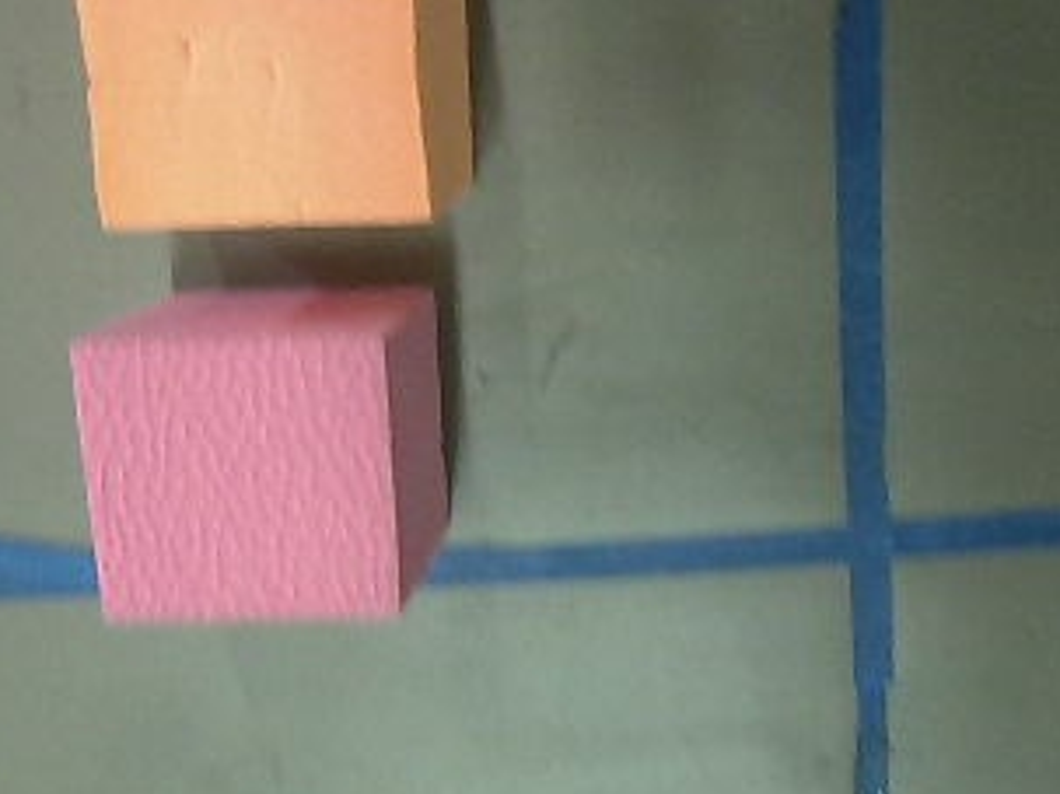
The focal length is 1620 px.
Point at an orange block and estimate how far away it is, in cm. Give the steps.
Location: (278, 40)
Edges: (87, 67), (465, 53)
Apparent size = sqrt((465 - 87)^2 + (67 - 53)^2) = 378 px
Physical size: about 7.1 cm
Depth = focal length * physical size / apparent size = 1620 * 7.1 / 378 = 30.4 cm
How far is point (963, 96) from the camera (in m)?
0.34
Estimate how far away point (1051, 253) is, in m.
0.35
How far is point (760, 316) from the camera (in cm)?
35.7
